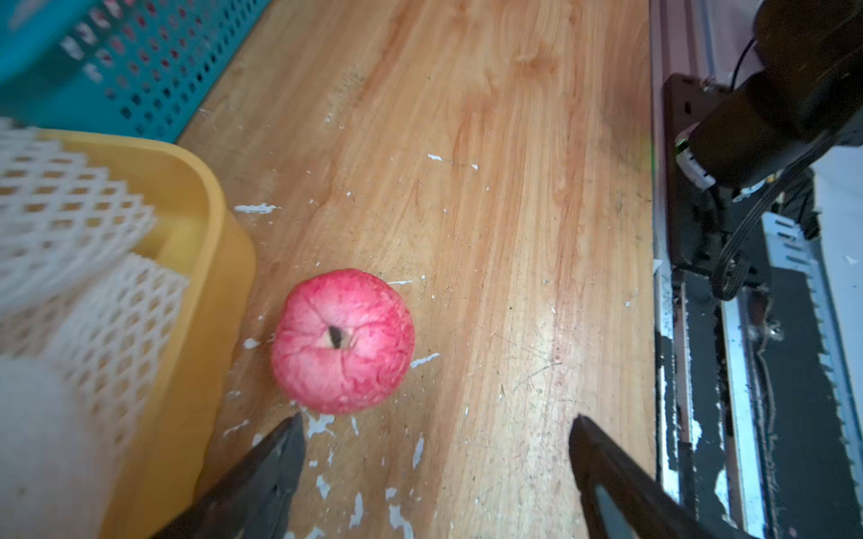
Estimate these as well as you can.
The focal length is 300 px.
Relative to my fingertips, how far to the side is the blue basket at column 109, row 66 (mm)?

left 182

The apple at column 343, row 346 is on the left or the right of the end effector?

left

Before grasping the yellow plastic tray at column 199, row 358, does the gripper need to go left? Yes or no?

Yes.

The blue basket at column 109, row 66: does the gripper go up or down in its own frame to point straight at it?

up

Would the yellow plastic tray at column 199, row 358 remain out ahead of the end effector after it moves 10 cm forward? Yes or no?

No.

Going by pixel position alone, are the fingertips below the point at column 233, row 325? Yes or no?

Yes.

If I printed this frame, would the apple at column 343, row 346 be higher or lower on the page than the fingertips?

Higher.

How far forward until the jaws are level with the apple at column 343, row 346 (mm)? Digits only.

38

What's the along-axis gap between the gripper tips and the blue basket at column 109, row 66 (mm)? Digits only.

133

